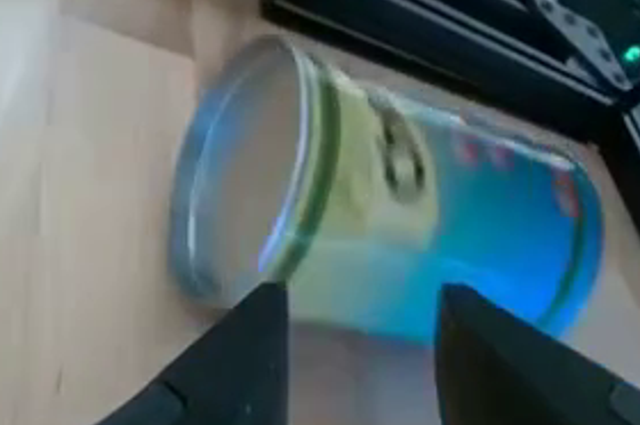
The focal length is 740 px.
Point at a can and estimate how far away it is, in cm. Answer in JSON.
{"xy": [357, 195], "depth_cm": 16.2}
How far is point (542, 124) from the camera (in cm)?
36.9
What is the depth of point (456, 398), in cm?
9.8
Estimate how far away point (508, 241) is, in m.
0.182
